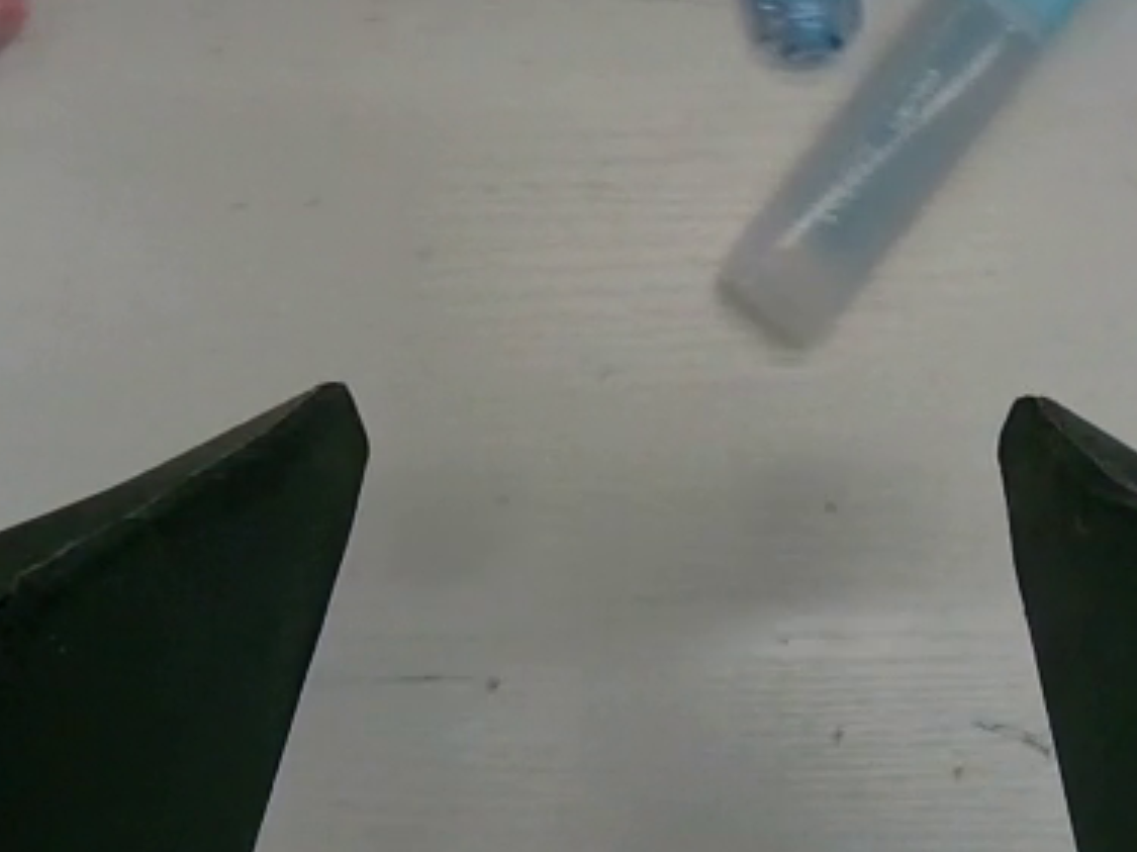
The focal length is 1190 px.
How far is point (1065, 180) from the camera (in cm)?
24.0
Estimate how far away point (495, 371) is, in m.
0.229
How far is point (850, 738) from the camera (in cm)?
22.8
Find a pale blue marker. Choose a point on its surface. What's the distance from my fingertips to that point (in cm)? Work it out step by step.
Where the fingertips would meet: pixel (678, 426), depth: about 14.9 cm
Pale blue marker: pixel (947, 80), depth: about 23.2 cm
Ahead = object depth - fingertip depth = 23.2 - 14.9 = 8.3 cm
Right of the fingertips: about 4.9 cm
Down from the fingertips: about -5.8 cm
Straight-line distance = sqrt(ahead^2 + right^2 + down^2) = sqrt(8.3^2 + 4.9^2 + (-5.8)^2) = 11.2 cm
